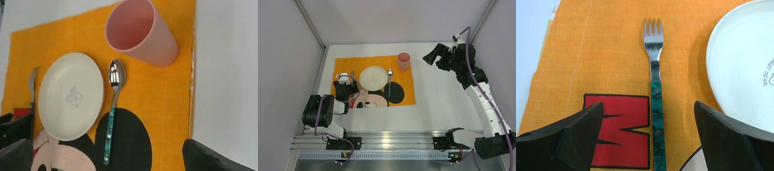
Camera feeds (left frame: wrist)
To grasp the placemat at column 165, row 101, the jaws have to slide right.
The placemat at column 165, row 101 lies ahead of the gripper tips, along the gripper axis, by 224 millimetres.
